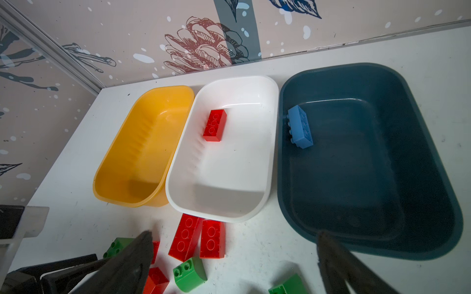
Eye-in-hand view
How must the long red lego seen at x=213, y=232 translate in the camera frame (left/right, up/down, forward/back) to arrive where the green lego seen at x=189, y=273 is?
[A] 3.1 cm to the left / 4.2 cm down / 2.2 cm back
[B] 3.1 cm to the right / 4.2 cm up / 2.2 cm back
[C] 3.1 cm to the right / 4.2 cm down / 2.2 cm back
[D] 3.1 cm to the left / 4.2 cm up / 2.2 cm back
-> [A] 3.1 cm to the left / 4.2 cm down / 2.2 cm back
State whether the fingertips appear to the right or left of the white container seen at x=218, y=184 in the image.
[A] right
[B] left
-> [A] right
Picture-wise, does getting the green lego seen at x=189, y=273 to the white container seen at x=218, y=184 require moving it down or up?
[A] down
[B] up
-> [B] up
